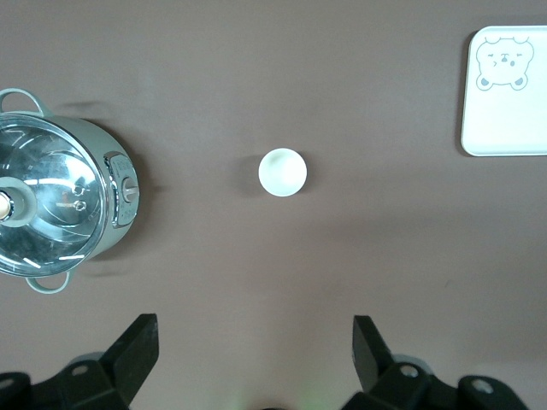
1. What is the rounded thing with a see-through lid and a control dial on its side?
It looks like a small electric cooking pot.
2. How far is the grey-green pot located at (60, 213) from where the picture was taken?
About 55.6 centimetres
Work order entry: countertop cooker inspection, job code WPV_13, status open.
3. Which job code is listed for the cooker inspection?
WPV_13
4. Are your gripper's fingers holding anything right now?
No, they're empty.
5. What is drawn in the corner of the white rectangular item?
It has a simple line drawing of a bear on it.
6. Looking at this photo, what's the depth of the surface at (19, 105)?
About 57.8 centimetres
